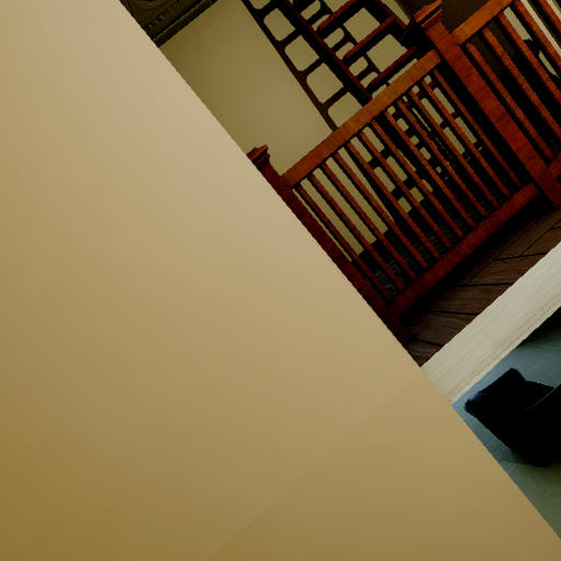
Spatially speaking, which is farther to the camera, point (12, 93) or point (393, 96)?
point (393, 96)

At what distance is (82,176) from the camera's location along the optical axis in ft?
3.97

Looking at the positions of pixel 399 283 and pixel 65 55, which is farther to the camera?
pixel 399 283

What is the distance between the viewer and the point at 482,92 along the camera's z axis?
1725 millimetres

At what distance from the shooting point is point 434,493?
1338 millimetres

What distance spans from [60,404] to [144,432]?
30cm

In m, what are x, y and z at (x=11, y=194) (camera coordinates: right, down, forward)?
(-0.91, -0.29, 1.17)

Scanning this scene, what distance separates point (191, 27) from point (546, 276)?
3515 millimetres

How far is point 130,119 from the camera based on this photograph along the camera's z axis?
4.08ft

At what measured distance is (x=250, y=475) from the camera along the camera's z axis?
124 cm

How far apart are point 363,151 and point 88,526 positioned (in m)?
3.51

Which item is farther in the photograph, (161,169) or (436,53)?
(436,53)

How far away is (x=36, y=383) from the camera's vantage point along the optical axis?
1.15 metres

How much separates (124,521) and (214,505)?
0.32m

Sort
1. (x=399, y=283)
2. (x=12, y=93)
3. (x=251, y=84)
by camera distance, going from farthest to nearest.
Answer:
(x=251, y=84), (x=399, y=283), (x=12, y=93)

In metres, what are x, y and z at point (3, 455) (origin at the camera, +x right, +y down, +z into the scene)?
(-0.96, 0.61, 1.12)

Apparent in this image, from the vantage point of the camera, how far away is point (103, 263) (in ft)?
3.96

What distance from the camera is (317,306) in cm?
131

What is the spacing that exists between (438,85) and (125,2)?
2379 mm

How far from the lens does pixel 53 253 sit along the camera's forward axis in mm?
1184

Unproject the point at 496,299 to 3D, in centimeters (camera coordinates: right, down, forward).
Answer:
(83, 8, 142)

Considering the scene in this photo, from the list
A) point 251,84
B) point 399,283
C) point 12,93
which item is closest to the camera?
point 12,93

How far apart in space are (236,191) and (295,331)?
0.55m
